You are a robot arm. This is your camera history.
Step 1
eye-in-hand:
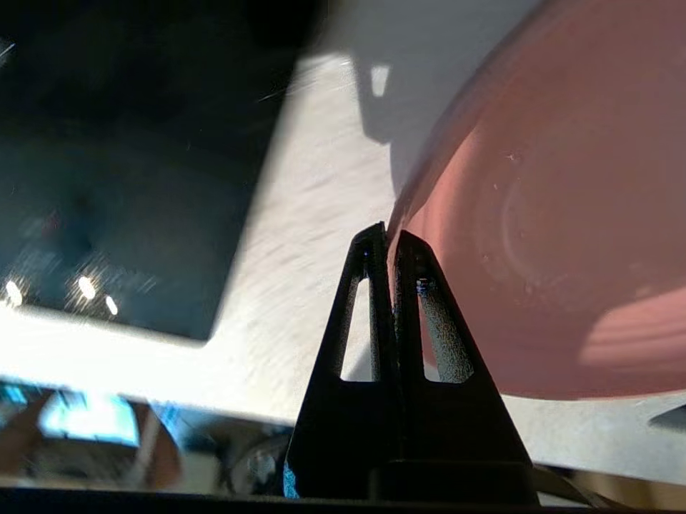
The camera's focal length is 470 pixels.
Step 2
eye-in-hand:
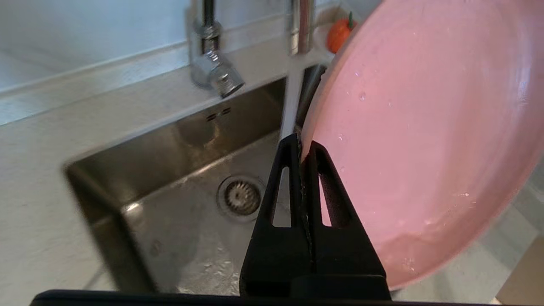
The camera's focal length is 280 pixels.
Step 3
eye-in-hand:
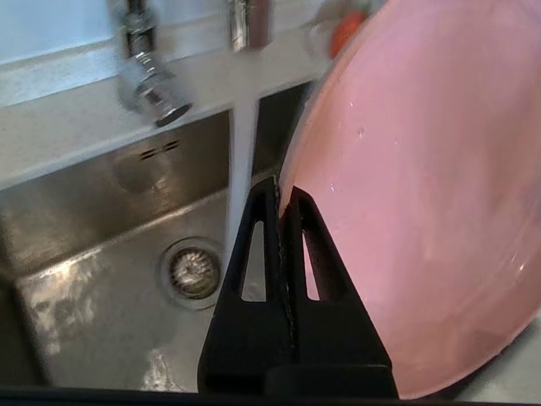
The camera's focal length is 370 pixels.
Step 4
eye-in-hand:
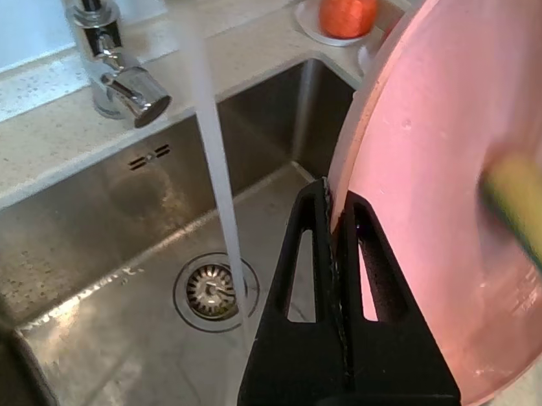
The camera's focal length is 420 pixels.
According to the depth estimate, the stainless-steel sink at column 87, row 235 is 52.4 cm from the camera.
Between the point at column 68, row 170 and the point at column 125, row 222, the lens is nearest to the point at column 68, row 170.
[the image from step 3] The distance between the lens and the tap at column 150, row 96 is 35.8 cm.
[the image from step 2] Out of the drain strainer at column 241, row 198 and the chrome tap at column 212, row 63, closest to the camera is the chrome tap.
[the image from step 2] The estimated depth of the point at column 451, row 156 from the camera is 19.7 cm.
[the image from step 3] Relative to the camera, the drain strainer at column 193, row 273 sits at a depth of 59.8 cm.
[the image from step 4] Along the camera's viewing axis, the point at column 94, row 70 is 42.0 cm out.
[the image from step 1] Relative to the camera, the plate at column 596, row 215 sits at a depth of 18.5 cm.
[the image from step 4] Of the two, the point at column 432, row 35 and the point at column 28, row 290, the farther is the point at column 28, row 290.
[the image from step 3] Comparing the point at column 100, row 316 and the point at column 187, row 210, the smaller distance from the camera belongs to the point at column 100, row 316.
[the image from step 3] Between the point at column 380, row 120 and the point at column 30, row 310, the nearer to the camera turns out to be the point at column 380, row 120.
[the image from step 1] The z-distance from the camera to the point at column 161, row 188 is 14.9 cm.
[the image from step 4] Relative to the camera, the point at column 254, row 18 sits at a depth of 58.7 cm.
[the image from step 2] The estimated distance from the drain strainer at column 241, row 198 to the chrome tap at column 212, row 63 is 34.2 cm.
